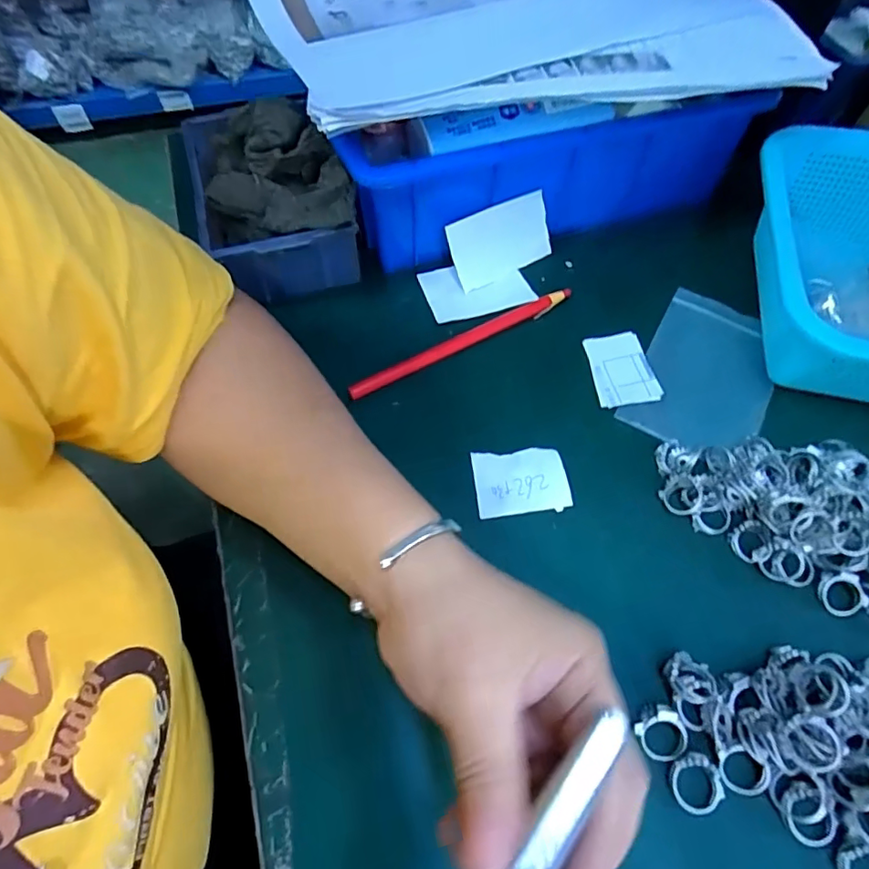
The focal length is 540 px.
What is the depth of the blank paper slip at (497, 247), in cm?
37.2
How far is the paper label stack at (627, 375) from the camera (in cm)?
34.3
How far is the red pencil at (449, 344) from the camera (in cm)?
35.1
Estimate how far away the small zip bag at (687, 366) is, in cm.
34.1
